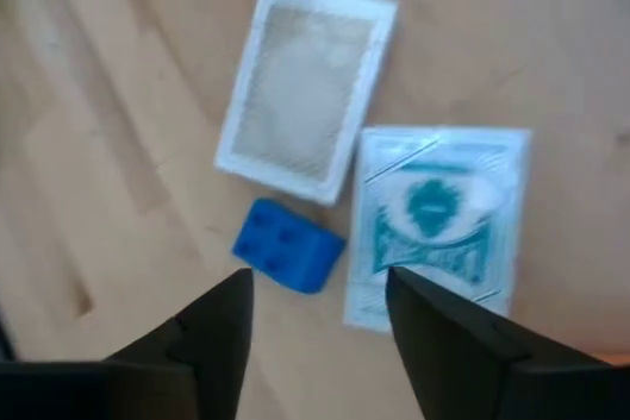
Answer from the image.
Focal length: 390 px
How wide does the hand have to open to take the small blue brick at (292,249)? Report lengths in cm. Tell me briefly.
The small blue brick at (292,249) is approximately 3.2 cm in width.
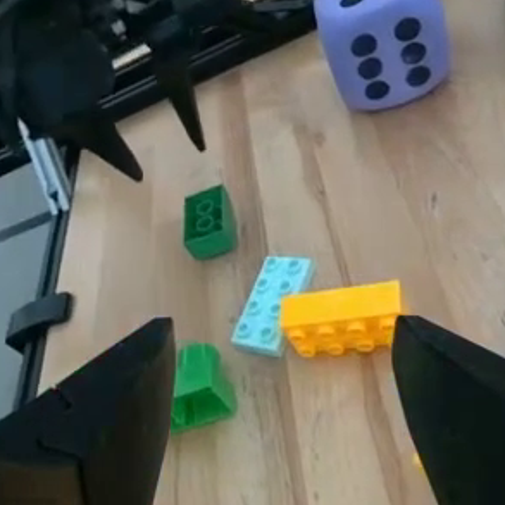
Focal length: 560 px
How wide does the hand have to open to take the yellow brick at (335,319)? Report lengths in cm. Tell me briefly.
The yellow brick at (335,319) is approximately 3.2 cm in width.
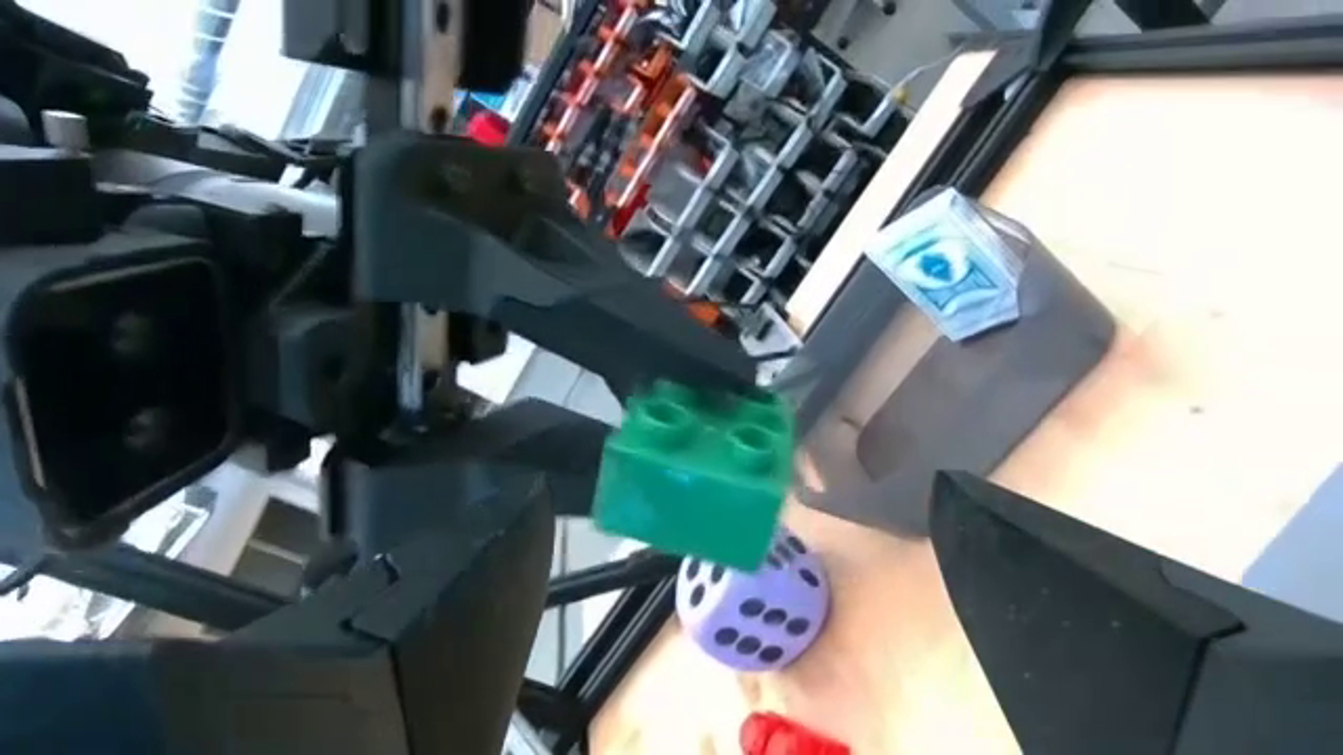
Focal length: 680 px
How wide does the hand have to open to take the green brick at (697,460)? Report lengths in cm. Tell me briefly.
The green brick at (697,460) is approximately 3.1 cm in width.
